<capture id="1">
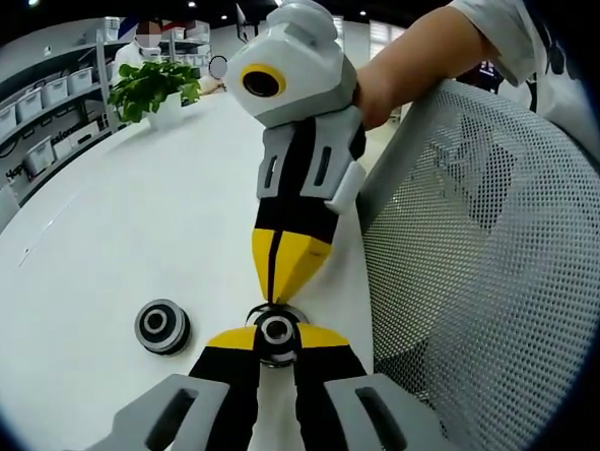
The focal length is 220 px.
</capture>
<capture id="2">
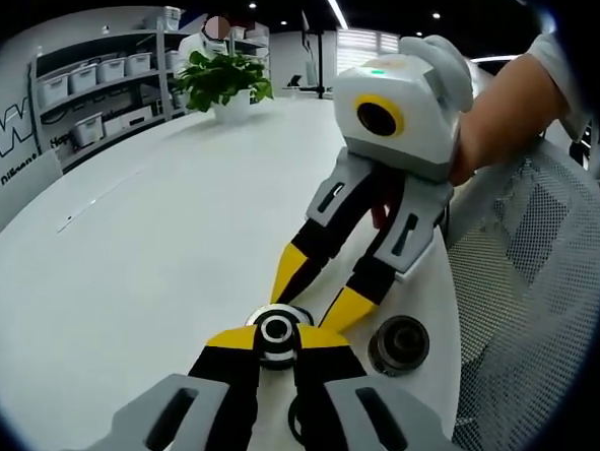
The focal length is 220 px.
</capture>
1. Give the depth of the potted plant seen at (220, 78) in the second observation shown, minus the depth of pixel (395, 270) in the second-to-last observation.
38.0 centimetres
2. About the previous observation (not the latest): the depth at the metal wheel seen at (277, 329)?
12.5 centimetres
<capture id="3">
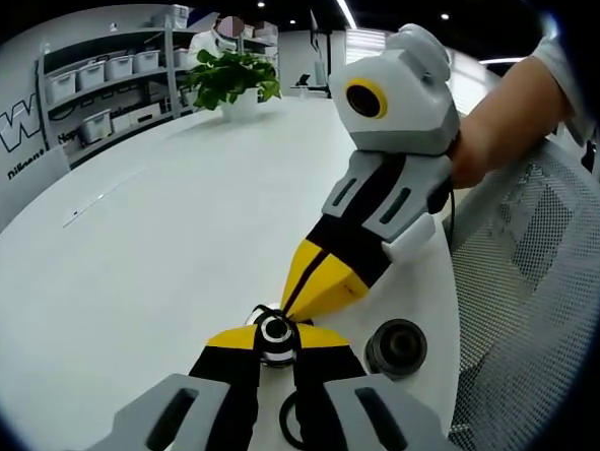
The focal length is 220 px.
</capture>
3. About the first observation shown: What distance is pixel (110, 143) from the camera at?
62.3 centimetres
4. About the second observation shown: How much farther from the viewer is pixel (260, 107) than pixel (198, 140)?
50.9 centimetres
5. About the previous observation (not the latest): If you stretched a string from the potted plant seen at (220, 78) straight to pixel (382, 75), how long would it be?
71.1 centimetres
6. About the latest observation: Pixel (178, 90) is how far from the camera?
188.6 centimetres
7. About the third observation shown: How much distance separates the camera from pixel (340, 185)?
15.5 centimetres
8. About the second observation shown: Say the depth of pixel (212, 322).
14.1 centimetres
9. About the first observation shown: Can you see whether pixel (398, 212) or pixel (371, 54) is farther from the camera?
Pixel (371, 54)
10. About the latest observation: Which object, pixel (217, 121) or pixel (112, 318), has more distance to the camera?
Pixel (217, 121)
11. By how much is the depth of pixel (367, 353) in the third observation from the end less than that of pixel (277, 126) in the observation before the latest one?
49.4 centimetres
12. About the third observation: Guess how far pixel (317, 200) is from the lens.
27.5 centimetres
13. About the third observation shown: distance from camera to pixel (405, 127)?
10.2 centimetres
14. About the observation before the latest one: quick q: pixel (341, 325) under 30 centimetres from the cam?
Yep
